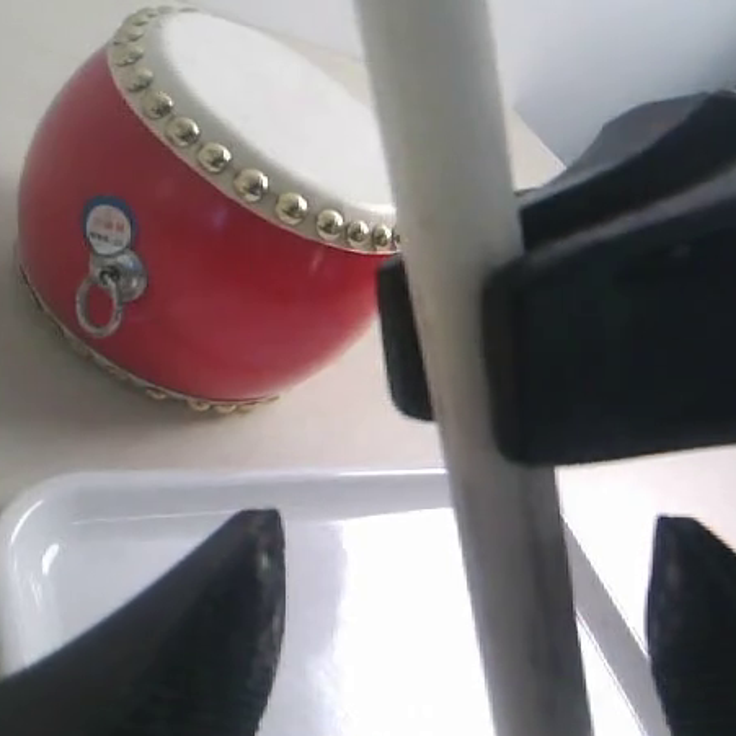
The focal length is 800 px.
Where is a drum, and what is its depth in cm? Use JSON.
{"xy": [208, 216], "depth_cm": 24.8}
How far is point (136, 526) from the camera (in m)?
0.254
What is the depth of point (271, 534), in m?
0.109
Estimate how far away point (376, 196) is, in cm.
28.5
